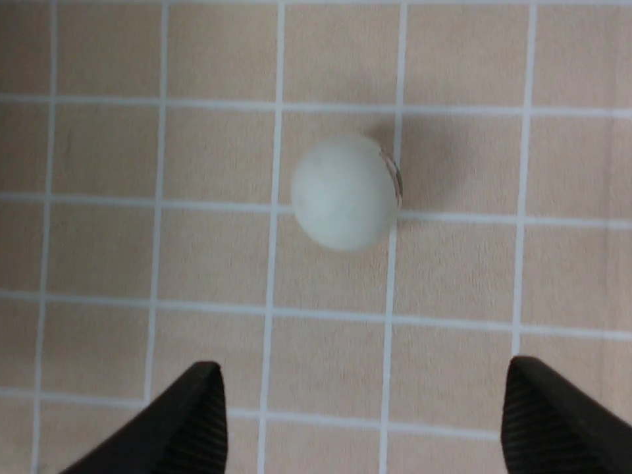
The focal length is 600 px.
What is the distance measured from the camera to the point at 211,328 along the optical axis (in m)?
0.235

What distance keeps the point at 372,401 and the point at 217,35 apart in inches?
6.04

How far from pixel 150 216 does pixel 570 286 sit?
0.162 m

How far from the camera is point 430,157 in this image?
0.223 metres

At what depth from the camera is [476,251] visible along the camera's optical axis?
0.219 m

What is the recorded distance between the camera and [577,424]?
0.279 feet

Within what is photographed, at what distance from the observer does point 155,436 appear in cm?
8.8

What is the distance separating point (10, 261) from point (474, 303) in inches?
7.30

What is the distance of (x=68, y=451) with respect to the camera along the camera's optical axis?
0.243m

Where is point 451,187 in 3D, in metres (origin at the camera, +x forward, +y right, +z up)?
(0.221, 0.050, 0.018)

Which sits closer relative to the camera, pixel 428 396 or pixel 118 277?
pixel 428 396

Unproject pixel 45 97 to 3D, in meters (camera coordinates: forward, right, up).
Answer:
(0.248, -0.109, 0.056)

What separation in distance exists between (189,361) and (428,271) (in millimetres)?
100

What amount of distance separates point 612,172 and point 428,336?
0.089m

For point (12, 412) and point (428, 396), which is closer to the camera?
point (428, 396)

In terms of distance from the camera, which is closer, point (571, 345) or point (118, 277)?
point (571, 345)

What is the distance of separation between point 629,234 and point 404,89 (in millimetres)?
97

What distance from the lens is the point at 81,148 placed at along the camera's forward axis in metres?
0.245

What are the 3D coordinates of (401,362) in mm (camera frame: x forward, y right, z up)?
(223, 32, -47)

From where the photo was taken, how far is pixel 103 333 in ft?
0.794

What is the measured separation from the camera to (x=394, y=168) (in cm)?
21.3
